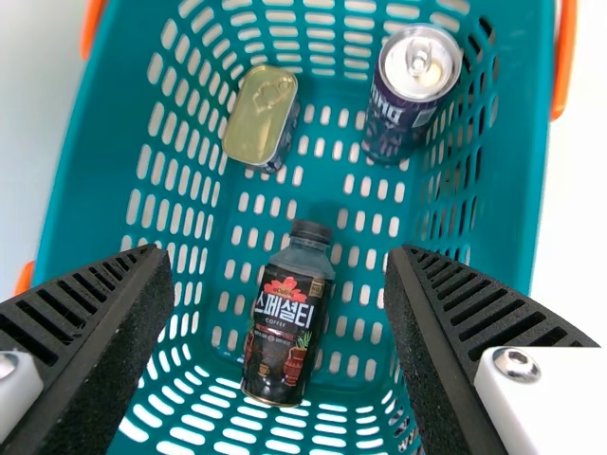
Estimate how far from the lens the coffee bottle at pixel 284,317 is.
0.319 m
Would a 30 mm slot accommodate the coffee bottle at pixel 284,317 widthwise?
no
